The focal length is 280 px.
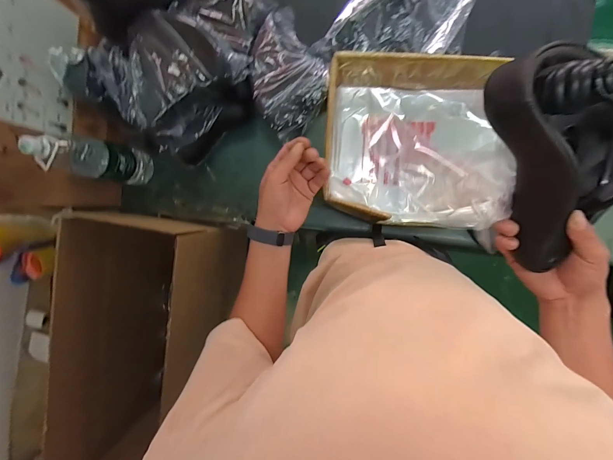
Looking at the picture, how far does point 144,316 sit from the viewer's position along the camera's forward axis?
1.09 meters

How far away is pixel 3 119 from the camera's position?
0.53m

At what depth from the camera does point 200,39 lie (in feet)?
2.06

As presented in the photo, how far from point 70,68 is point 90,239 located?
16.61 inches

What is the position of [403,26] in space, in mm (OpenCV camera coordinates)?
(224, -471, 654)

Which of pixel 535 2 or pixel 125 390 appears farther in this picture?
pixel 125 390

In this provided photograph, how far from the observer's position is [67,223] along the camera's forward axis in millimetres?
681

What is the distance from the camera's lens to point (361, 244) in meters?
0.58

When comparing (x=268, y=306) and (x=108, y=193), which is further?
(x=108, y=193)

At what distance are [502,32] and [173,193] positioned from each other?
3.214ft

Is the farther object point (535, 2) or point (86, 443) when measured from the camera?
point (86, 443)

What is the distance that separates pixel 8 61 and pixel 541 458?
35.98 inches

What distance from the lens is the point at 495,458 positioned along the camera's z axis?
0.16m

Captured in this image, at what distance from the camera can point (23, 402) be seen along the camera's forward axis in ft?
2.73

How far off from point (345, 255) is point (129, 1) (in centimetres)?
71.2

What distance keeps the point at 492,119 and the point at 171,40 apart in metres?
0.68

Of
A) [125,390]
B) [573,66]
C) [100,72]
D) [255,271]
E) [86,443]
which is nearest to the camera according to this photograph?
[573,66]

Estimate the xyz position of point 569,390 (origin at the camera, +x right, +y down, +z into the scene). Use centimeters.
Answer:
(19.0, 11.6, 20.4)

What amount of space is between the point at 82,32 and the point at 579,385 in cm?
106.0

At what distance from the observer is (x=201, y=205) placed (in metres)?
0.86

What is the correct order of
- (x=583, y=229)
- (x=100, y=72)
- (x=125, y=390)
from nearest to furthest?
(x=583, y=229), (x=100, y=72), (x=125, y=390)

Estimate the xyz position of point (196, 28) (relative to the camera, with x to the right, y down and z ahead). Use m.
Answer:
(-0.246, -0.451, 0.634)

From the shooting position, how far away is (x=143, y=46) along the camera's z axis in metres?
0.63
